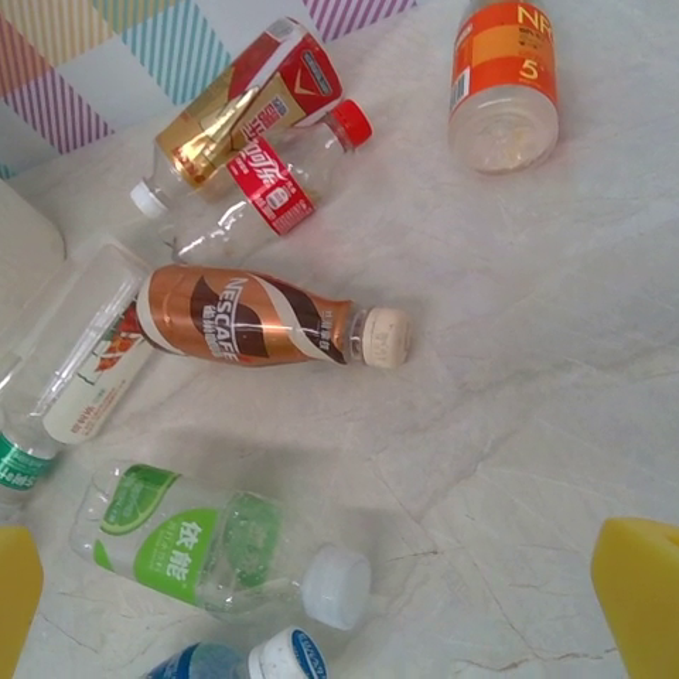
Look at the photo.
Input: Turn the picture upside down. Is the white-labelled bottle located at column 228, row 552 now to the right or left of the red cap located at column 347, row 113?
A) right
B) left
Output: A) right
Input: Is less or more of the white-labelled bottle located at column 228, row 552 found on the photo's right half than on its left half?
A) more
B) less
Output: B) less
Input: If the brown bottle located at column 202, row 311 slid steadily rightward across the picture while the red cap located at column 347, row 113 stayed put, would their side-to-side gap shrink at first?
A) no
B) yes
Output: B) yes
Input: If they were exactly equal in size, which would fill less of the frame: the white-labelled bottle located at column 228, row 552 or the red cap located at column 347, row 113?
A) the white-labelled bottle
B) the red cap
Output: B) the red cap
